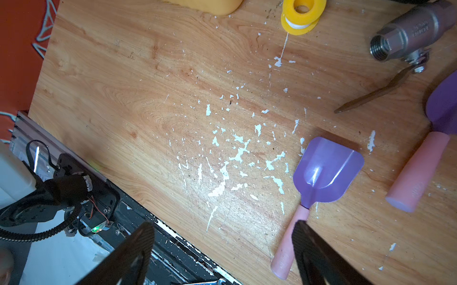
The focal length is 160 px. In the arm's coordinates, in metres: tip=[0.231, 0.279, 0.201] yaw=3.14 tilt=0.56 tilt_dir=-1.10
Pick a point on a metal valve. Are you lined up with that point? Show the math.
Metal valve: at (407, 37)
Going straight down, the gripper lands at: (254, 174)
Error right in the image ≈ 0.182 m
Error up in the image ≈ 0.165 m
Image right, in the arm's axes = (cos(yaw), sin(yaw)) = (cos(3.14), sin(3.14)) = (-1.000, 0.002)
Image up, in the arm's axes = (-sin(yaw), cos(yaw)) = (-0.002, -1.000)
Move = error right × image right + error up × image up = 0.182 × (-1.000, 0.002) + 0.165 × (-0.002, -1.000) = (-0.182, -0.165) m
Goal = tip + move = (0.231, 0.279) + (-0.182, -0.165) = (0.049, 0.114) m
Distance to move = √((-0.182)² + (-0.165)²) = 0.246 m
Lined up (within 0.02 m)? 0.246 ≥ 0.02, so no
